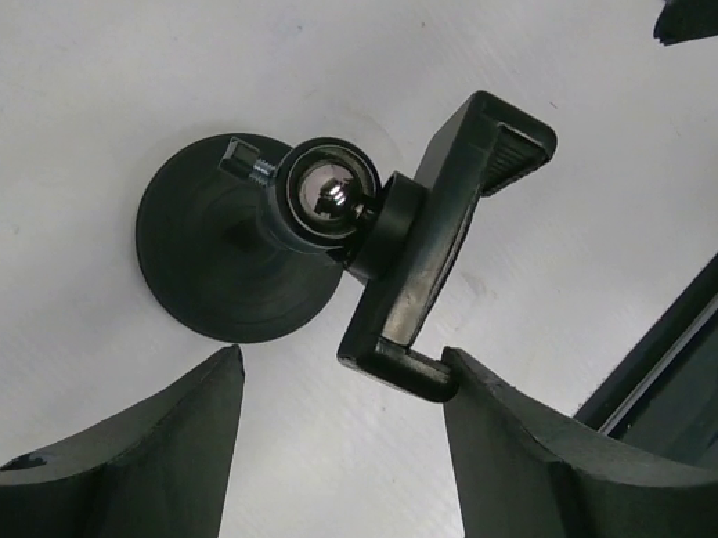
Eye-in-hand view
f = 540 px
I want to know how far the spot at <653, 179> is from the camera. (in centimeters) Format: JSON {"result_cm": 39.0}
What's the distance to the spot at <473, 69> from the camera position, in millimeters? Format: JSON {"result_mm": 346}
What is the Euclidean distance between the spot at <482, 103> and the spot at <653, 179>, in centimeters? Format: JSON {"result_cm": 31.6}
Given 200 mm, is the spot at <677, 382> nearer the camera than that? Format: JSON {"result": false}
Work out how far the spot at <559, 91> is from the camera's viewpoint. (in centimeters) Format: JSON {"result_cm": 36.6}
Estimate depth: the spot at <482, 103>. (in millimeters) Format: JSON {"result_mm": 132}
